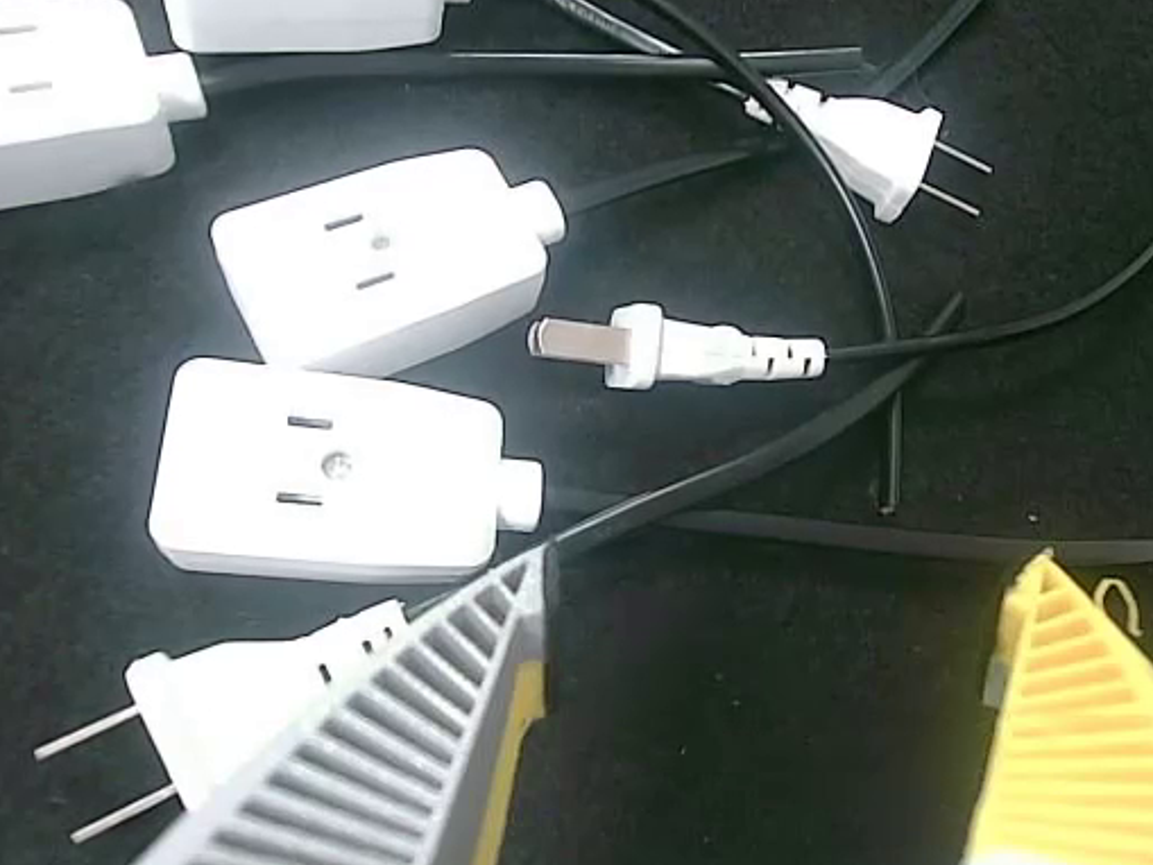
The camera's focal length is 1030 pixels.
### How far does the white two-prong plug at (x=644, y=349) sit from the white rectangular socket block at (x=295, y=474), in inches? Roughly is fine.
2

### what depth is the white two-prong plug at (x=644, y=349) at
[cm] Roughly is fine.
17

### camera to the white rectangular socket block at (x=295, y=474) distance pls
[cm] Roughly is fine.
15

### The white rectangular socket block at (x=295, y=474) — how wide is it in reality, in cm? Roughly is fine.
3

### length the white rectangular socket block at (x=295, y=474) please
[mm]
56

